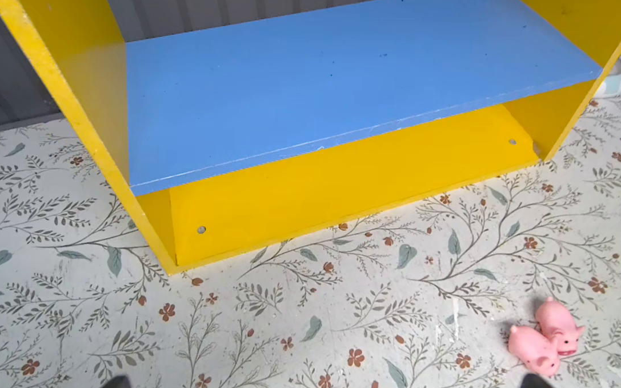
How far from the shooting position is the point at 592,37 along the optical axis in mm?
404

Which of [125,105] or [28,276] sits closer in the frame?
[125,105]

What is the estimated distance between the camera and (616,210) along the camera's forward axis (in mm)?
469

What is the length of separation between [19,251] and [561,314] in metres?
0.583

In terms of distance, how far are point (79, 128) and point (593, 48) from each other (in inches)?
19.64

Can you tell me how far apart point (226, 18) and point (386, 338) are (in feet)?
1.573

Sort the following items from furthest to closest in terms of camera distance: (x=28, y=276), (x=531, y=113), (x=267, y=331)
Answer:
(x=531, y=113) > (x=28, y=276) > (x=267, y=331)

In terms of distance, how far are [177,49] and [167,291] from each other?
24.6cm

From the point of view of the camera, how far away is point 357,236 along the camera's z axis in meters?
0.456

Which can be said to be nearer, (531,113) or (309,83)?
(309,83)

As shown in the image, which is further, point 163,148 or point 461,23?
point 461,23

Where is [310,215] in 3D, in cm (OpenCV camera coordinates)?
(0.1, 2.4, 46.2)

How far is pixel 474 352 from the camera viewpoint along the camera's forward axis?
380 millimetres

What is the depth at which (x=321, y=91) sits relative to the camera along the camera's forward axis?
1.260 feet

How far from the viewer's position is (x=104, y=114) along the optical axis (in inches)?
11.66

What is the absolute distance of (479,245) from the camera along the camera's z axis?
0.446m

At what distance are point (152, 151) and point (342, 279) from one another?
0.228m

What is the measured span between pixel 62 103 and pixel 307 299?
0.277 meters

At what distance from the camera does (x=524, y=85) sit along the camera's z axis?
1.268 feet

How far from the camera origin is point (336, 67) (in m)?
0.404

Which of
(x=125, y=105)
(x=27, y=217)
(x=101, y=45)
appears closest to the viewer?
(x=101, y=45)

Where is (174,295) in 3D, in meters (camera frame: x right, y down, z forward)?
(-0.144, 0.100, 0.419)

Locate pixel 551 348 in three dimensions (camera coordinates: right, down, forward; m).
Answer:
(0.223, 0.133, 0.354)
